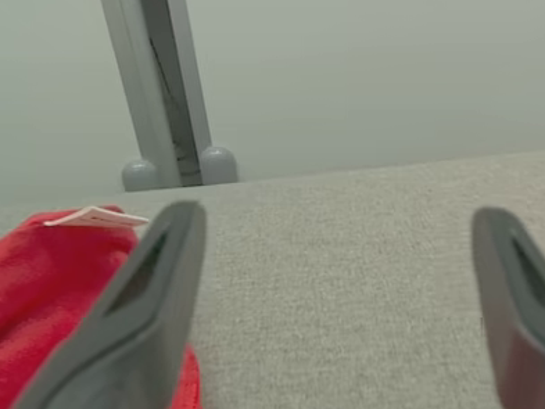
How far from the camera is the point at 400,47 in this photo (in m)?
0.70

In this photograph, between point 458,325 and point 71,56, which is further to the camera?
point 71,56

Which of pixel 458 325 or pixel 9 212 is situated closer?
pixel 458 325

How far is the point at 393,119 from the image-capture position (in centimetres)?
74.4

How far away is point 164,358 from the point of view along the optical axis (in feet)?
0.28

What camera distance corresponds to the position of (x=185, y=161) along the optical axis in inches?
31.10

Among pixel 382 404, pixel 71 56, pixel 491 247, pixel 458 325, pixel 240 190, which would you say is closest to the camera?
pixel 491 247

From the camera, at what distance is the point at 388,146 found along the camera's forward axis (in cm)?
76.0

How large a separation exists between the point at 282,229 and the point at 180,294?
264 millimetres

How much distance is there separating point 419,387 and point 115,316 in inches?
7.02

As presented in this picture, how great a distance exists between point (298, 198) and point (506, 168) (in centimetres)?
12.6

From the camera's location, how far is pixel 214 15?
69.7 cm

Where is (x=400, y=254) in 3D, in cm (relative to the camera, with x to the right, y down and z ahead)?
(6.1, 2.3, 31.8)

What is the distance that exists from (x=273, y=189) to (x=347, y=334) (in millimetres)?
157

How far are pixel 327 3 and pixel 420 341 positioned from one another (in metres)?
0.49

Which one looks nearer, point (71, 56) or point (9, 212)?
point (9, 212)

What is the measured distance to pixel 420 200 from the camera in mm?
368

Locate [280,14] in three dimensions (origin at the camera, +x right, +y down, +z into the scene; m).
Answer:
(0.010, -0.194, 0.691)

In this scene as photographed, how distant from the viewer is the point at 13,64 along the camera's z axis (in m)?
0.71

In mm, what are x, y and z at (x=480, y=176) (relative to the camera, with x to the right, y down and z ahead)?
(123, -17, 391)

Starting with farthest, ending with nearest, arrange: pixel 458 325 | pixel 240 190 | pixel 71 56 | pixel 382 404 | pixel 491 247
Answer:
pixel 71 56 > pixel 240 190 > pixel 458 325 > pixel 382 404 > pixel 491 247

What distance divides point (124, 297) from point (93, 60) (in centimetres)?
66.2

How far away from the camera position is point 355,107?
29.04 inches
